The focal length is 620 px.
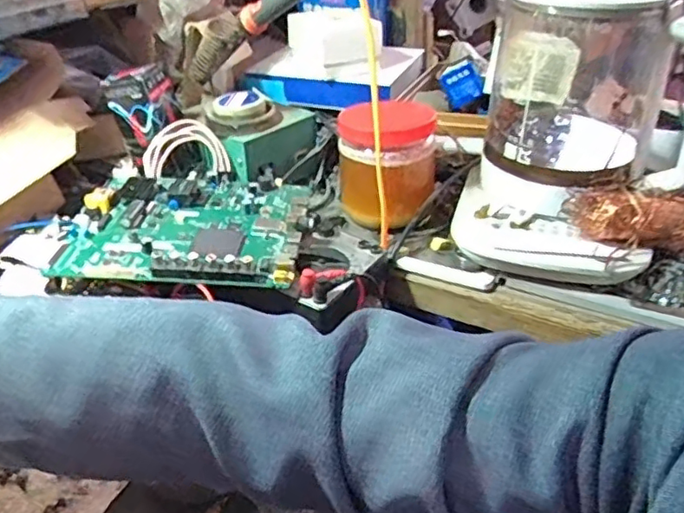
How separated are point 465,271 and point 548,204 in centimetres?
9.7

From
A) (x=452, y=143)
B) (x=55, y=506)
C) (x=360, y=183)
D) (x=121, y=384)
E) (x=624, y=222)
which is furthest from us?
(x=452, y=143)

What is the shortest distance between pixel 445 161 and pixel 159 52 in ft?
1.199

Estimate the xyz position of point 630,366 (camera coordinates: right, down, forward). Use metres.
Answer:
(0.115, 0.044, 0.245)

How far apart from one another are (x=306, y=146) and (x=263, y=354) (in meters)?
0.437

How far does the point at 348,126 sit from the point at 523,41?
24.2 cm

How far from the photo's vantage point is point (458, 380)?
0.868 ft

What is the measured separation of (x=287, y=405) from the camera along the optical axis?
0.905ft

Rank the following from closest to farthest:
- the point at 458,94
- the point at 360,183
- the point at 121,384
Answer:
1. the point at 121,384
2. the point at 360,183
3. the point at 458,94

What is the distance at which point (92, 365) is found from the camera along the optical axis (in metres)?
0.306

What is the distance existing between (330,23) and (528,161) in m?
0.359

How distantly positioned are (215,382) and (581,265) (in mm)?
330

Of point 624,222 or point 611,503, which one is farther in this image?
point 624,222

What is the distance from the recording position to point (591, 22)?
1.587ft

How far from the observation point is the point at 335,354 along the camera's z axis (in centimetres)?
28.7

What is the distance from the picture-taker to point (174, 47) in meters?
0.735

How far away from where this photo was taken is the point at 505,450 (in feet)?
0.822

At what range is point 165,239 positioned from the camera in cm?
52.6

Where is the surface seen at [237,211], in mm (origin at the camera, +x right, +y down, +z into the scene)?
(-94, -40, 561)

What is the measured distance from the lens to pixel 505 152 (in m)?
0.567

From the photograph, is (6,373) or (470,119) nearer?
(6,373)

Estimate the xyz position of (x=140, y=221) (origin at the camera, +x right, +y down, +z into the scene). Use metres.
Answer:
(-0.176, -0.031, 0.548)

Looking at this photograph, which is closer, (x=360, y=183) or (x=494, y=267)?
(x=494, y=267)
